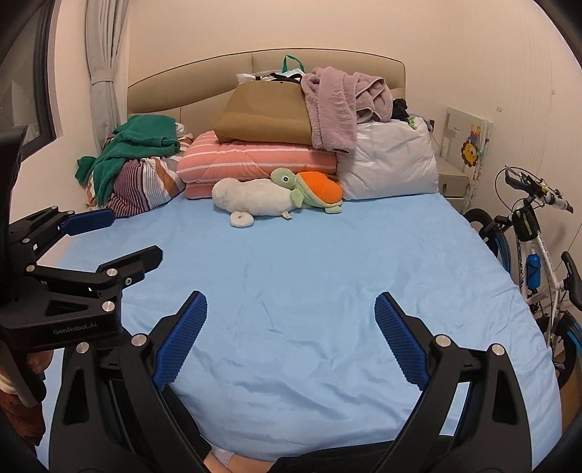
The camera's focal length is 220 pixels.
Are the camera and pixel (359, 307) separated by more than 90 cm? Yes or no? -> no
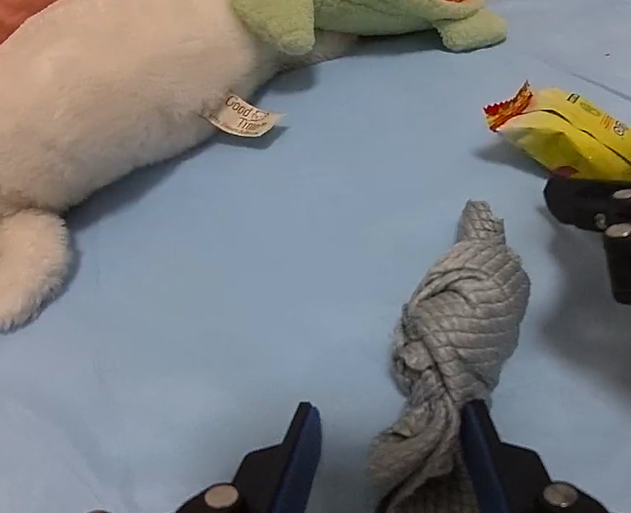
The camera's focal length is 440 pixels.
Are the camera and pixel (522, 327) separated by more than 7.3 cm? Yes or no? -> yes
